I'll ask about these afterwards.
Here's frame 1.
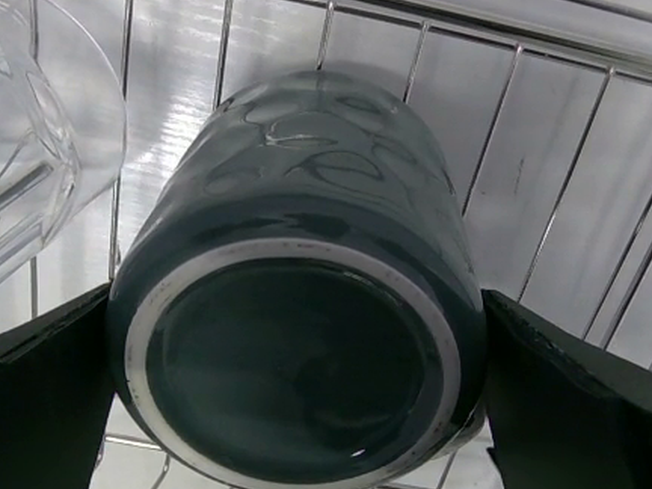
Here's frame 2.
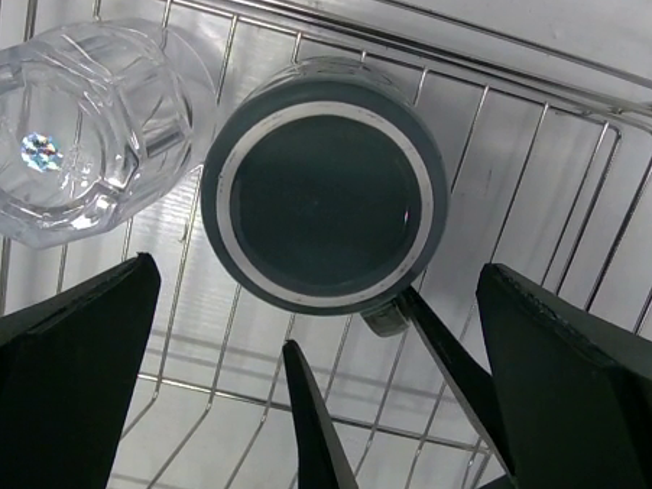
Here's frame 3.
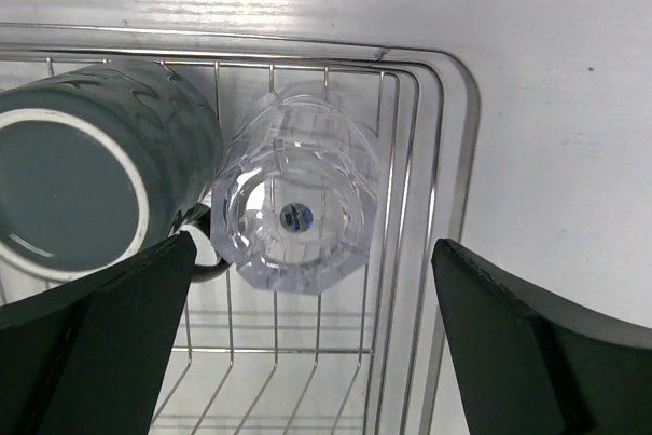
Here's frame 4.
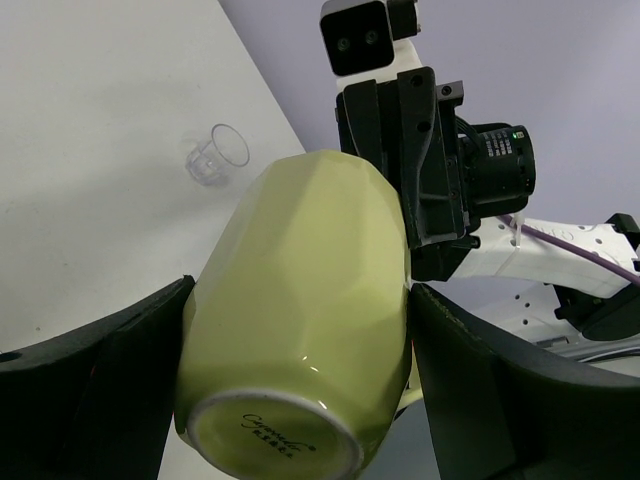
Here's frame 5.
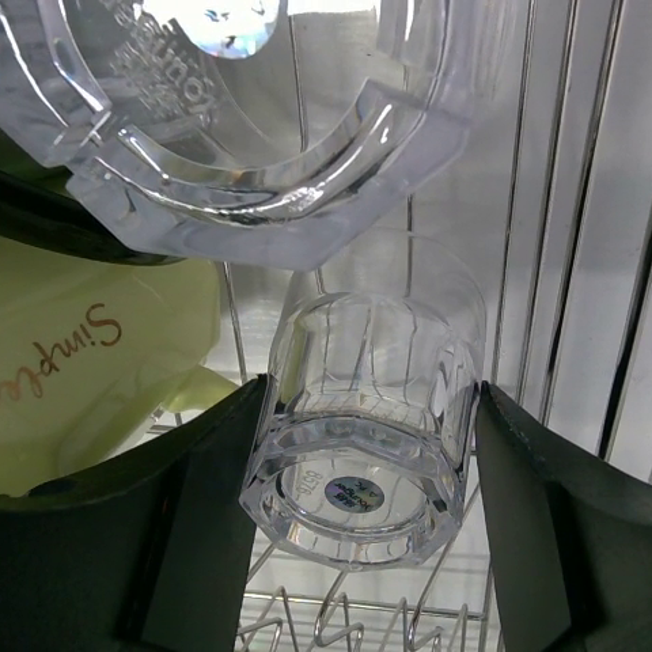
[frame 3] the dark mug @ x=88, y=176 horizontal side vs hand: Left.
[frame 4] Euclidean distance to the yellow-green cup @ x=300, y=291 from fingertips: 0.043 m.
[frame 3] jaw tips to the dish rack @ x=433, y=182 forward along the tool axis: 0.106 m.
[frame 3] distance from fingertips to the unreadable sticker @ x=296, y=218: 0.019 m.
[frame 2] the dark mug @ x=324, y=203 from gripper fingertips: 0.040 m.
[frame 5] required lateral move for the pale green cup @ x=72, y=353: Left.
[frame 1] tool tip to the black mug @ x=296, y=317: 0.042 m.
